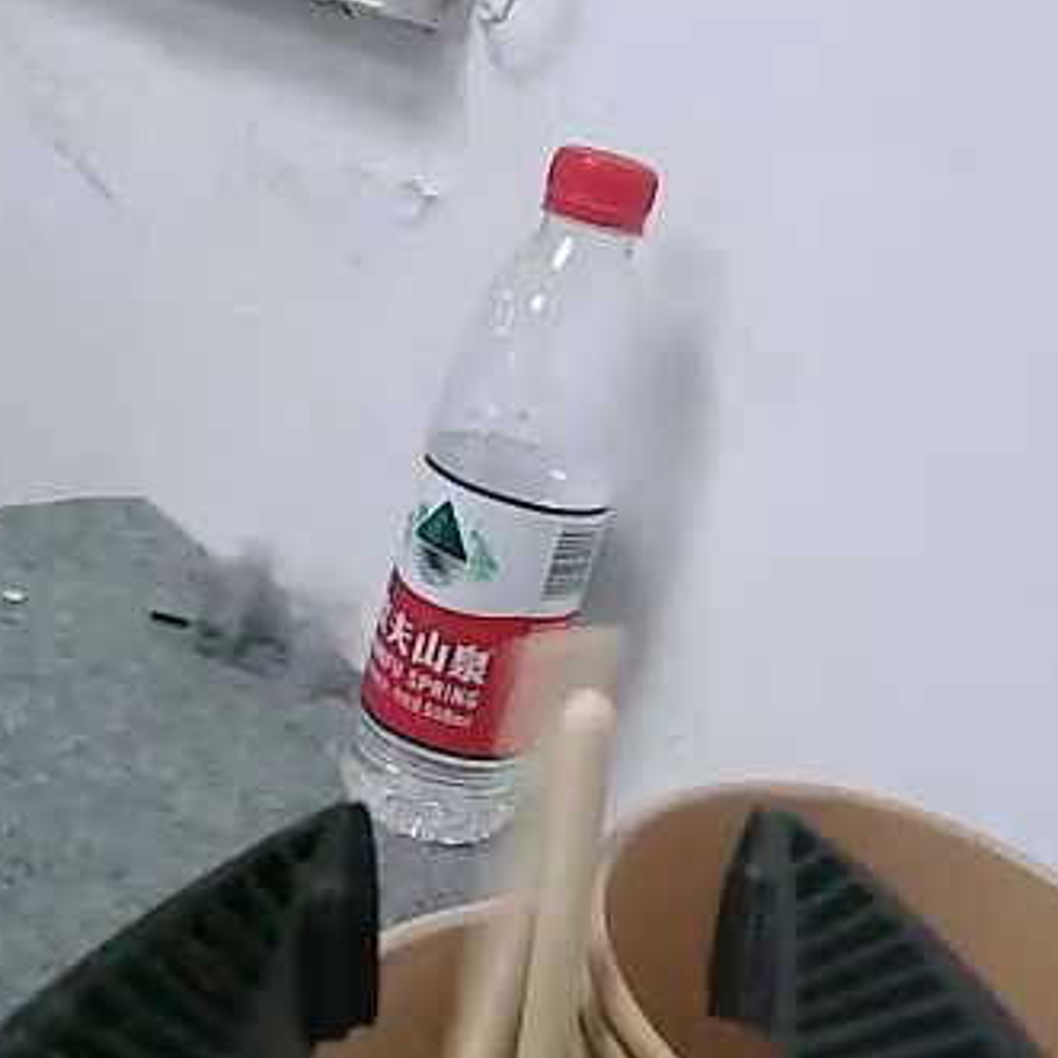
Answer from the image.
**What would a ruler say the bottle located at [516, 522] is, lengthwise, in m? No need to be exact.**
Approx. 0.21 metres.

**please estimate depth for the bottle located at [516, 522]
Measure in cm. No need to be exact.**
Approx. 42 centimetres.

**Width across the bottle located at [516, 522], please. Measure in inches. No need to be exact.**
Approx. 2 inches.

